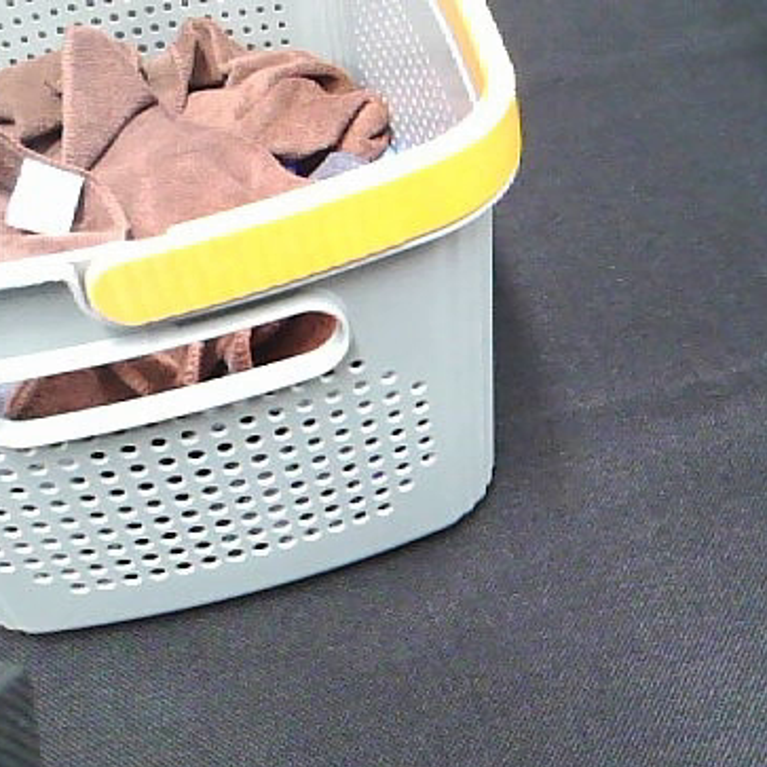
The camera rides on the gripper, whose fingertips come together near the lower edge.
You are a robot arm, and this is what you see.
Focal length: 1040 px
* **Tool tip up/down in camera frame to the small white tag near 49,195:** up
* **required lateral move for the small white tag near 49,195:** left
* **camera depth of the small white tag near 49,195:** 47.7 cm
